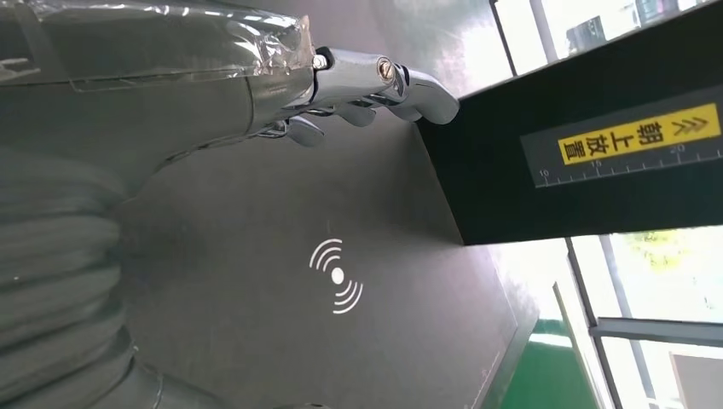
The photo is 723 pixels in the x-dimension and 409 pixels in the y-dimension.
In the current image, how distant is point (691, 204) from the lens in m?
0.252

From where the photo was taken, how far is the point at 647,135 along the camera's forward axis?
0.817ft

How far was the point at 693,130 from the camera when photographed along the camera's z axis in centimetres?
23.3

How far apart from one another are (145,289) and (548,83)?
294 millimetres

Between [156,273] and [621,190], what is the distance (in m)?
0.315

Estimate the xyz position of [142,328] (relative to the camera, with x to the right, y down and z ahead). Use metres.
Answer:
(-0.101, 0.058, 0.167)

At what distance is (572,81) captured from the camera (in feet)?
0.868

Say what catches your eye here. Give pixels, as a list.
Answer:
- black column [580, 154]

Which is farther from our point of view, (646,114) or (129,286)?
(646,114)

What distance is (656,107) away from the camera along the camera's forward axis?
0.240 meters

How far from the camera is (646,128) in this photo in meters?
0.248

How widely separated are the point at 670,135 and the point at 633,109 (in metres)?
0.028

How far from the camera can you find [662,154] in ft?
0.815

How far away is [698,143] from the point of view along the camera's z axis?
234 mm

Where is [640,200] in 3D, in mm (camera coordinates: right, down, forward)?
(207, -1, 271)

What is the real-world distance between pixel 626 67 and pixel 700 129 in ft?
0.193
